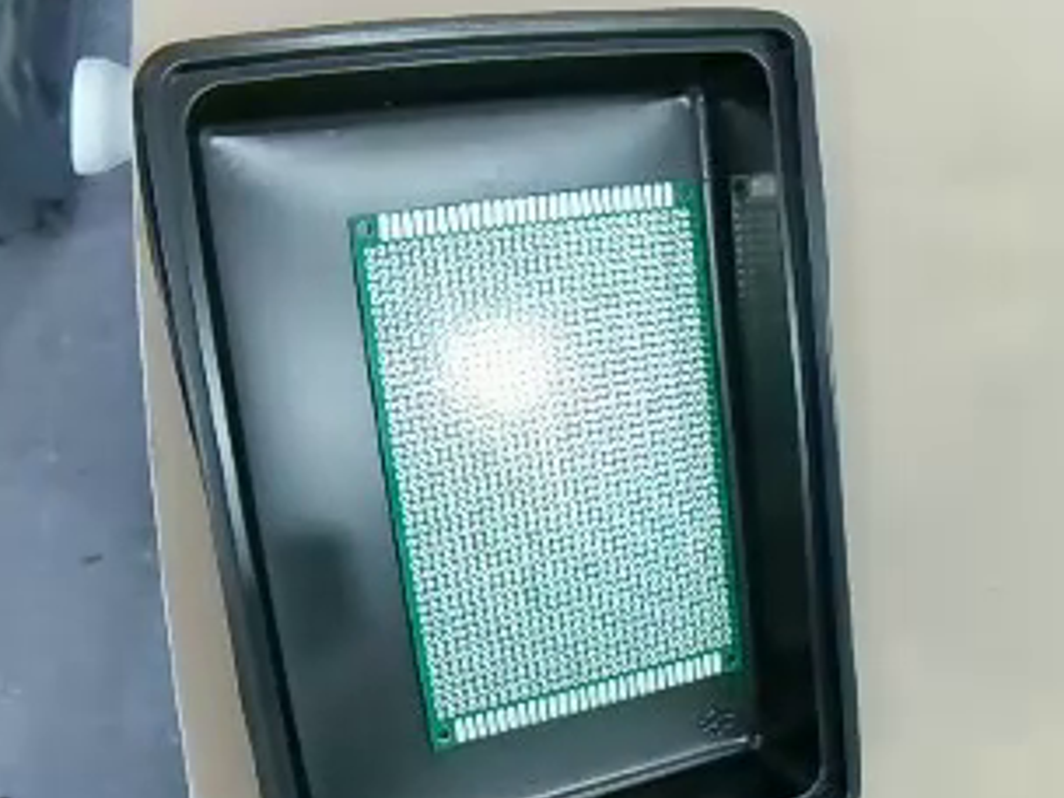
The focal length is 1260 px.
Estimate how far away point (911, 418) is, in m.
0.326
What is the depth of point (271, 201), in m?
0.244
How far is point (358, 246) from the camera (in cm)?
25.4
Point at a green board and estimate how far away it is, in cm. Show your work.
Location: (540, 327)
Endpoints: (523, 197), (592, 707)
Apparent size = sqrt((592 - 523)^2 + (707 - 197)^2) = 515 px
True size ≈ 12.0 cm
Distance = focal length * true size / apparent size = 1260 * 12.0 / 515 = 29.4 cm
